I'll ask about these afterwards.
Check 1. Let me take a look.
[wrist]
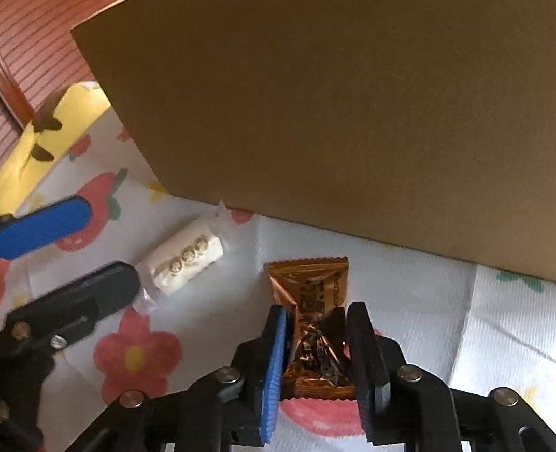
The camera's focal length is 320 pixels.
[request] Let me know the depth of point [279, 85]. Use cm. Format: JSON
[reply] {"result_cm": 8.8}
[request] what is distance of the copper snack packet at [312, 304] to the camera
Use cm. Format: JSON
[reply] {"result_cm": 11.9}
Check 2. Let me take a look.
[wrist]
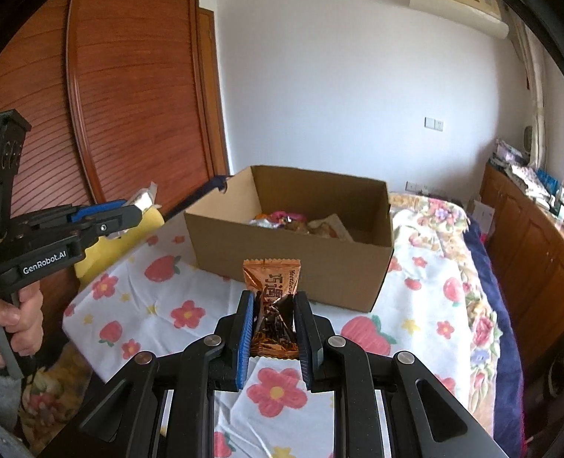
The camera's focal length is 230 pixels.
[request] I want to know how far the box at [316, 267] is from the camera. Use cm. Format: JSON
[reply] {"result_cm": 28.4}
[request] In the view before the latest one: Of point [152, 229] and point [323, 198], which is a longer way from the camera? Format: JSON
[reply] {"result": "point [152, 229]"}
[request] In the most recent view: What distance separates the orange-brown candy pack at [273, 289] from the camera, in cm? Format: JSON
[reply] {"result_cm": 11.9}
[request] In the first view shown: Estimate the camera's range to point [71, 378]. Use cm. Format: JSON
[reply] {"result_cm": 13.2}
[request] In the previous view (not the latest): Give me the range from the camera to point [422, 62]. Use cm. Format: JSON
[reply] {"result_cm": 6.2}
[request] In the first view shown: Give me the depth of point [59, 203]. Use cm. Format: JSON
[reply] {"result_cm": 12.6}
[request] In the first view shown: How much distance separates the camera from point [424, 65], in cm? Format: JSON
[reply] {"result_cm": 6.3}
